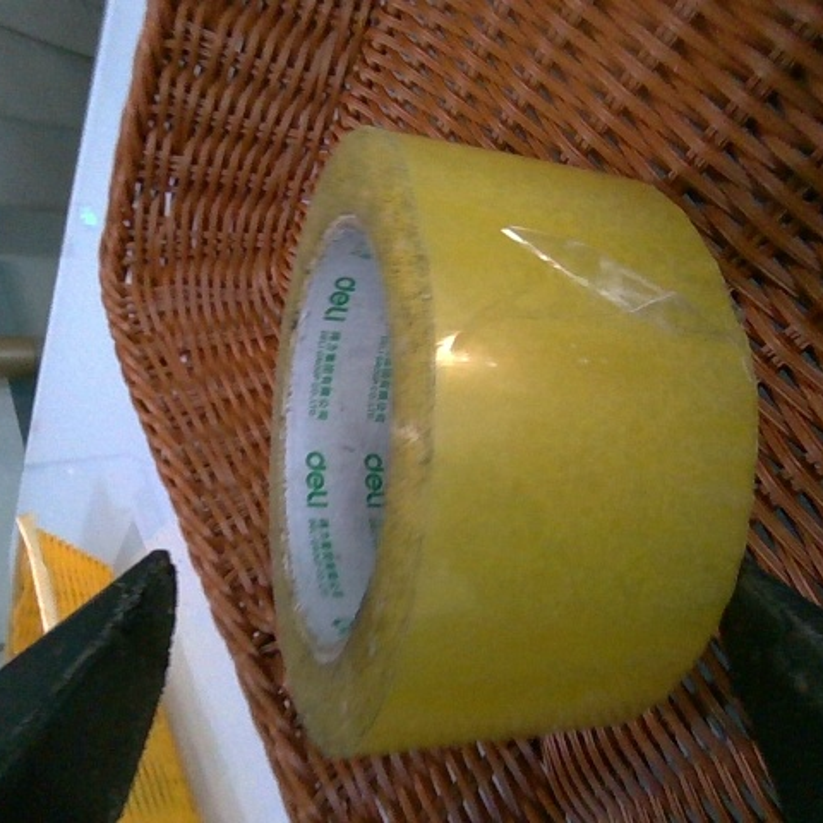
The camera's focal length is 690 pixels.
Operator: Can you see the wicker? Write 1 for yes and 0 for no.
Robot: 1
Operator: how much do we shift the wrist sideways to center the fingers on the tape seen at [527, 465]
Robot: right: 9 mm
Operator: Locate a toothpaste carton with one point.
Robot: not visible
